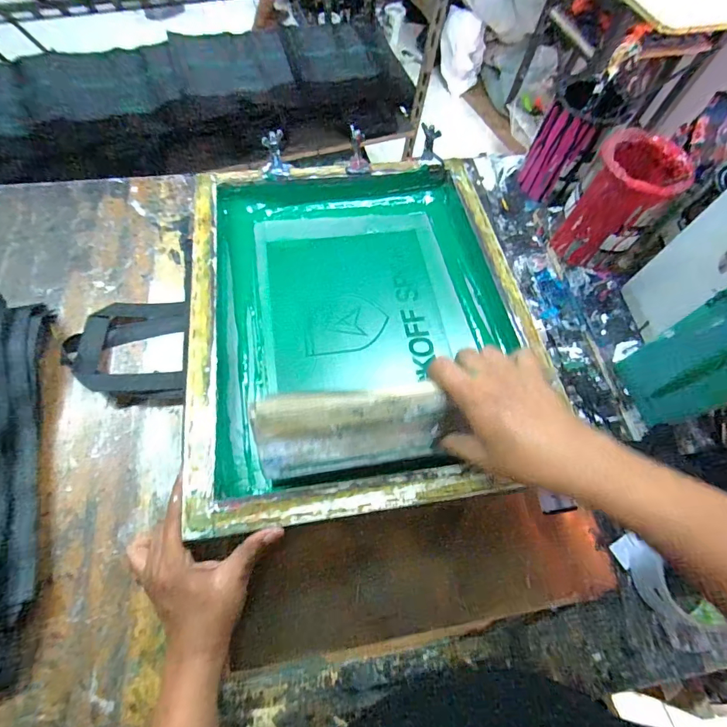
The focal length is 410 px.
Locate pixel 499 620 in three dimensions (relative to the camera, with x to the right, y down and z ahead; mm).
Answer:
(140, 264, 425)

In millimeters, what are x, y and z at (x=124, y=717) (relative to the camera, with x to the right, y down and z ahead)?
(-214, 318, 370)

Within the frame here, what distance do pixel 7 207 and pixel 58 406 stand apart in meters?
0.36

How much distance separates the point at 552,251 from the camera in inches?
24.43

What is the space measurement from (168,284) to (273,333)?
7.11 inches

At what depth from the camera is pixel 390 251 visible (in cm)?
60.1

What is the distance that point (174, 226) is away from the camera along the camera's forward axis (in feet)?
2.02

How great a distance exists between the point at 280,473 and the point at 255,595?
14.0 centimetres

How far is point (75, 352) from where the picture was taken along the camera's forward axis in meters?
0.51

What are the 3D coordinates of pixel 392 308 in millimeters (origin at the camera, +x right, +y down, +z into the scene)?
(38, -72, 547)

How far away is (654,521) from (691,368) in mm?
242

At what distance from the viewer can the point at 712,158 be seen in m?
0.53

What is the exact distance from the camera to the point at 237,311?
52.6cm

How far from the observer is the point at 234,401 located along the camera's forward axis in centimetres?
45.7

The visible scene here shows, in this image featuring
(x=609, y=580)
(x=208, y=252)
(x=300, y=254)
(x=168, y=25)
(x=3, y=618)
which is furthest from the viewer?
(x=168, y=25)

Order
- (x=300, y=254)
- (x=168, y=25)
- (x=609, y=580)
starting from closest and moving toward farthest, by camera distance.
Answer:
(x=609, y=580) → (x=300, y=254) → (x=168, y=25)

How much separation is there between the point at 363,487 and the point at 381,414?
85 millimetres

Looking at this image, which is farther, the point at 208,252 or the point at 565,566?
the point at 208,252

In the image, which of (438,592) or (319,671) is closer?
(319,671)

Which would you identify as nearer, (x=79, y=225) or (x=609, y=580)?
(x=609, y=580)

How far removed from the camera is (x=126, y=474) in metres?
0.46

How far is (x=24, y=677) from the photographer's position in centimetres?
37.5

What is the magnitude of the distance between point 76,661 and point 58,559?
0.10m
